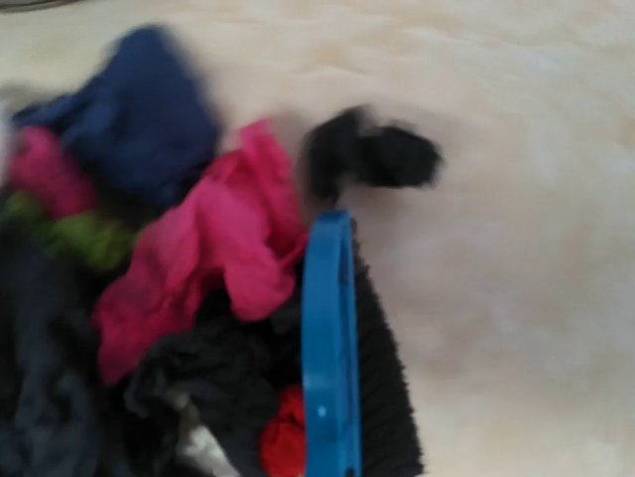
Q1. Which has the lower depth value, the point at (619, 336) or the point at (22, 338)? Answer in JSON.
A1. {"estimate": "point at (22, 338)"}

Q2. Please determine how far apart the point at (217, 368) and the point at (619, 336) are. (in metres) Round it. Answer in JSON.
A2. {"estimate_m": 0.17}

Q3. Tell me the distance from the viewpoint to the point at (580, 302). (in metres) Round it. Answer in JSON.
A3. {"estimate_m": 0.19}

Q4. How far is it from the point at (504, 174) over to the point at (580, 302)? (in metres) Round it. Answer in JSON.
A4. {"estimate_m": 0.06}

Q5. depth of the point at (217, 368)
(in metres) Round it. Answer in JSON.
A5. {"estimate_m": 0.14}

